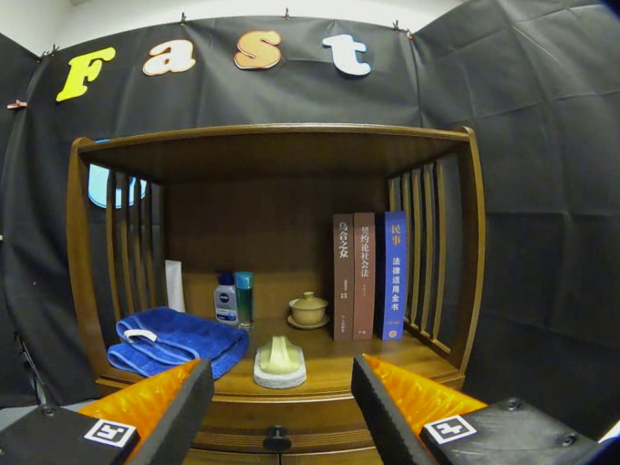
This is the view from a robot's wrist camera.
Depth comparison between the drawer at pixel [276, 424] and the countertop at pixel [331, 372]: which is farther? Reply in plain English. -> Looking at the drawer at pixel [276, 424] and the countertop at pixel [331, 372], the one further back is the countertop.
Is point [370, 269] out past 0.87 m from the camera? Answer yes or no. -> no
